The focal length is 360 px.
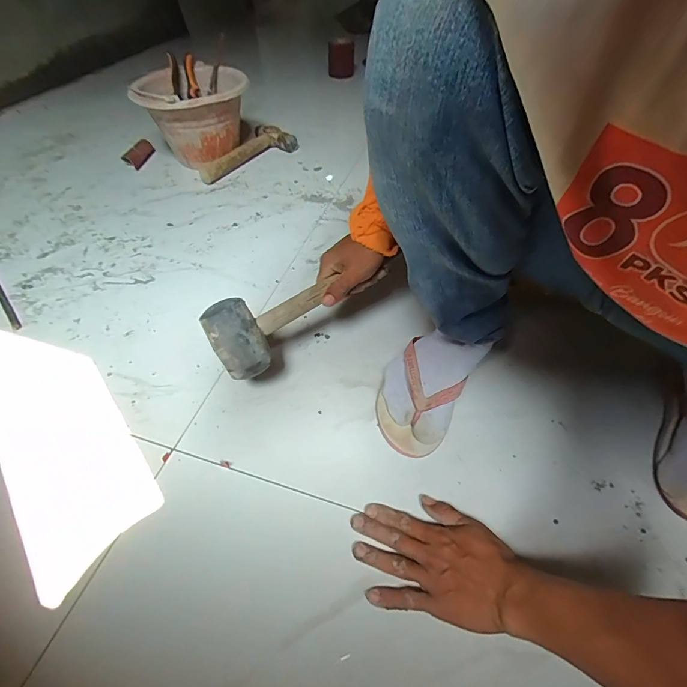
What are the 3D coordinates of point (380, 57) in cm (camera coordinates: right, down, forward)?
(2.0, -15.8, 20.2)

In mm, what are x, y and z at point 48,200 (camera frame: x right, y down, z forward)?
(-681, -331, 844)

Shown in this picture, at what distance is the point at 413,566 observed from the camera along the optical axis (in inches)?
13.93

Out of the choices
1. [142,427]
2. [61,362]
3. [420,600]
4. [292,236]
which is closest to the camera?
[420,600]

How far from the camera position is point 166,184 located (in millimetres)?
890

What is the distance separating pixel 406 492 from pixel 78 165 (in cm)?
114.9

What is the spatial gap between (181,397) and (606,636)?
48.5cm

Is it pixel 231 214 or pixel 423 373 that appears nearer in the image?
pixel 423 373

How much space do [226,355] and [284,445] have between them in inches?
5.22

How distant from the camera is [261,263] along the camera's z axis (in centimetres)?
68.1

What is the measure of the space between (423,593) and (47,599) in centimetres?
36.5

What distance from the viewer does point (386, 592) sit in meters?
0.35

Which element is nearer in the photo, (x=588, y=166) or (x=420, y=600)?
(x=588, y=166)

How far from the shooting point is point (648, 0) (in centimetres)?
13.6

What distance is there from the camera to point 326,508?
1.351 ft

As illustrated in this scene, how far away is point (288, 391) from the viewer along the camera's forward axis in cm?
50.3

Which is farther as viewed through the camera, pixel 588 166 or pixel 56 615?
pixel 56 615

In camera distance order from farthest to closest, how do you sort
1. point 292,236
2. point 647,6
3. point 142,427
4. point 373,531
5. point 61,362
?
point 292,236, point 61,362, point 142,427, point 373,531, point 647,6

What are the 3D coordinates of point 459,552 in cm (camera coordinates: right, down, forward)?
(11.0, 19.7, 34.4)

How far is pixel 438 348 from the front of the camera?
50.4 cm

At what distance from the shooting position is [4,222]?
2.576ft

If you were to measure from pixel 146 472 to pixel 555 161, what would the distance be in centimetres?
48.6

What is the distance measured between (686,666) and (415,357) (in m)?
0.34
